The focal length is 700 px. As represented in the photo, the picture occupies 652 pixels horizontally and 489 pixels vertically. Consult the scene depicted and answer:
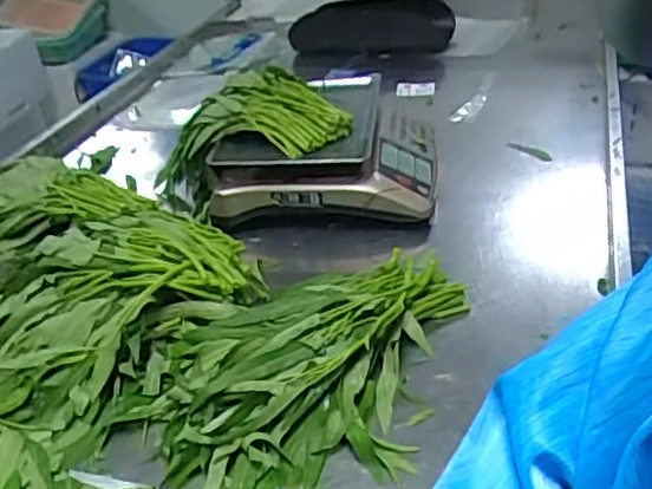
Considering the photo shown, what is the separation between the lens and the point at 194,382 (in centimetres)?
74.3

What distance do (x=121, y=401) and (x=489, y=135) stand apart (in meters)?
0.885

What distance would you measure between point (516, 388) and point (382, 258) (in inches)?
29.54

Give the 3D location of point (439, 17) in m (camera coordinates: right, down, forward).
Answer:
(0.294, -0.586, 1.794)

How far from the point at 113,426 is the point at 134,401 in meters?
0.034

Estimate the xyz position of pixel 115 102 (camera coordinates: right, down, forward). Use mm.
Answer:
(-418, -282, 1380)

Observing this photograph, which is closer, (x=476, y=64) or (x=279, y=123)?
(x=279, y=123)

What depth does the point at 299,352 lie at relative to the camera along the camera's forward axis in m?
0.759

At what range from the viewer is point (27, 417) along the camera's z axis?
2.568 feet

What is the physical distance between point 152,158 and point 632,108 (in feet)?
4.365

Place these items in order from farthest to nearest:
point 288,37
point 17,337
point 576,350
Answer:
point 288,37
point 17,337
point 576,350

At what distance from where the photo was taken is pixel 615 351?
306 millimetres

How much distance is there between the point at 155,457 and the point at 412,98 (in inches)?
39.28

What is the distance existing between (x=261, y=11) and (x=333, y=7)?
30.3 cm

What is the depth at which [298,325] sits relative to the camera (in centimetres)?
79.6

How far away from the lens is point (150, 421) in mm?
762

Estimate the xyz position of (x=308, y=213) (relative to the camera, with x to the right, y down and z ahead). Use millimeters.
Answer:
(-26, -48, 1065)

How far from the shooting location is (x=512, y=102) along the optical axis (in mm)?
1433

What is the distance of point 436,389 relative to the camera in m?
0.782

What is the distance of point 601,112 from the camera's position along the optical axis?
1.388 m

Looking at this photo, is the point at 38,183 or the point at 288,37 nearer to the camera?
the point at 38,183

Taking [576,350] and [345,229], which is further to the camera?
[345,229]

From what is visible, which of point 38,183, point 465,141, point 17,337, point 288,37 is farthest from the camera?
point 288,37
